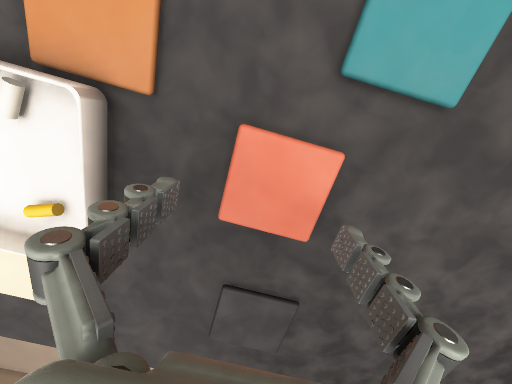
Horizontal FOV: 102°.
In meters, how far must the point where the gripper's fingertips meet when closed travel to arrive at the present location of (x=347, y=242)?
0.061

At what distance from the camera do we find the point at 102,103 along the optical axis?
0.158 meters

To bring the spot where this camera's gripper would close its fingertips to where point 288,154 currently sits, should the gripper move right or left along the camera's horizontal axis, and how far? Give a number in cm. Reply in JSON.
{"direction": "right", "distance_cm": 2.4}

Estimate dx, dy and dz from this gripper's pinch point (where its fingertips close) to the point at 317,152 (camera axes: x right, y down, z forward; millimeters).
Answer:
(47, -49, 18)

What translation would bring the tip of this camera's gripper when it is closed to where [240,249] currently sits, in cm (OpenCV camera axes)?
(-1.8, 4.2, 6.6)

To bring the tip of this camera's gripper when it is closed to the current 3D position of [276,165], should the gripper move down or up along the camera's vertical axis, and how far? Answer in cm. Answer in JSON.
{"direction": "up", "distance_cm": 3.9}

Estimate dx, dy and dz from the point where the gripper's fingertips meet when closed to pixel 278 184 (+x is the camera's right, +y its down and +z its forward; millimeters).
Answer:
(17, -23, 29)

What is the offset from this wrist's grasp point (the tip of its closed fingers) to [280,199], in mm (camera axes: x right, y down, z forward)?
(19, -10, 34)

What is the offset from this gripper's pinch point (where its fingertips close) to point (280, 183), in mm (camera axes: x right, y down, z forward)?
(19, -24, 29)

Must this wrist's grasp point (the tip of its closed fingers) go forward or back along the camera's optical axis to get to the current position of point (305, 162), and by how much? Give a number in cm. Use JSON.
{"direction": "forward", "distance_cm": 2.1}

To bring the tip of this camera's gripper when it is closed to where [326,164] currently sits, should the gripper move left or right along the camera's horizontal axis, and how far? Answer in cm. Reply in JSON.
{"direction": "right", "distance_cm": 5.5}

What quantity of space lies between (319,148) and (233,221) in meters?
0.099

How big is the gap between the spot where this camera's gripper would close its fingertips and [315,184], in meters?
0.060

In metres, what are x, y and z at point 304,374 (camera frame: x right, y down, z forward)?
(0.067, 0.253, 0.288)

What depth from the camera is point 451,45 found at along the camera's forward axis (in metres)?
0.137

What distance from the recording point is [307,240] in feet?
0.652

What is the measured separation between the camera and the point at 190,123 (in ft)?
0.558

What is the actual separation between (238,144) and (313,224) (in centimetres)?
9.9

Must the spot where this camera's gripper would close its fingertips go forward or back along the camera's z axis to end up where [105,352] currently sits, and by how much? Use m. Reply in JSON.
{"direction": "back", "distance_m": 0.097}

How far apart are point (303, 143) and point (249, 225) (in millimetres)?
87
